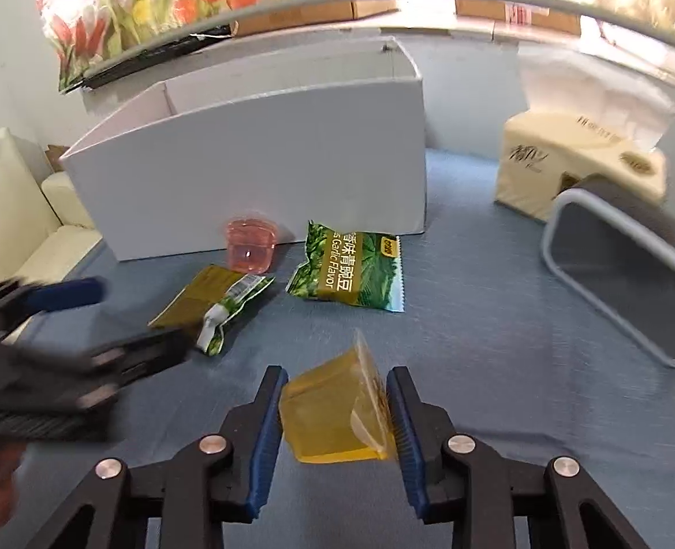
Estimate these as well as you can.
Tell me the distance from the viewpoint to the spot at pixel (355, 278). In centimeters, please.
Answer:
around 22.4 centimeters
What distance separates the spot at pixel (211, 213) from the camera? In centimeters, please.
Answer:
around 25.8 centimeters
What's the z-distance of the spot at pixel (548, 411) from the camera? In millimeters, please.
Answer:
around 155 millimeters
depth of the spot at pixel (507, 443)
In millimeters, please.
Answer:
around 149 millimeters
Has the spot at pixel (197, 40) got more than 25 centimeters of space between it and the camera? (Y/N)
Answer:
Y
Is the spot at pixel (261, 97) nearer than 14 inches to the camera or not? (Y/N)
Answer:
Y
